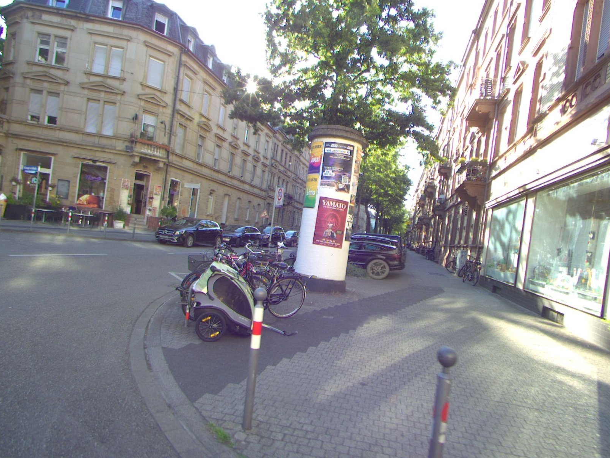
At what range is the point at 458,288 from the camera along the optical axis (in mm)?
13931

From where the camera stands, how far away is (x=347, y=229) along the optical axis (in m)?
9.92

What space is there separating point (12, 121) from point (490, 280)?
1116 inches

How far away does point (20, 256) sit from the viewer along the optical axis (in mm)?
9609

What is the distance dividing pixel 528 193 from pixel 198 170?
2512 centimetres

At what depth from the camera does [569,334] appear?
7.22 metres

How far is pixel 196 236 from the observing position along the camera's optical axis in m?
20.1

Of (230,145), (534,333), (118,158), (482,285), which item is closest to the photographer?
(534,333)

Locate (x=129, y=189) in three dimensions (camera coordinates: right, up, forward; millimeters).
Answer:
(-11367, 2480, 24919)

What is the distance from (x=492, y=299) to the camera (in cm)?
1187

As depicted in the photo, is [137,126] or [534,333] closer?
[534,333]

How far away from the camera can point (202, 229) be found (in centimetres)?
2030

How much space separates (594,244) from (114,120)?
25.9 metres

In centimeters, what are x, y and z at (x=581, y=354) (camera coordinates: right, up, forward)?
(434, -189, 570)

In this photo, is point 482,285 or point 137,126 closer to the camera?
point 482,285

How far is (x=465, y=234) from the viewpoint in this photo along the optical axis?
21902 mm

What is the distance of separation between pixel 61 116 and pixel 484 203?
25.4 metres

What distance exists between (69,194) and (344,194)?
21.6m

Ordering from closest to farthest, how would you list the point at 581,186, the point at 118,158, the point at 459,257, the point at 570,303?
1. the point at 570,303
2. the point at 581,186
3. the point at 459,257
4. the point at 118,158

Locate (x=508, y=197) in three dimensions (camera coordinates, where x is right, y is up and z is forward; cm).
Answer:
(678, 101, 1231)

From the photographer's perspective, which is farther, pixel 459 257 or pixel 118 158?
pixel 118 158

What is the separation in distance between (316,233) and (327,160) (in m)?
1.82

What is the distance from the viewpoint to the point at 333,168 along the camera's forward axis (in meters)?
9.71
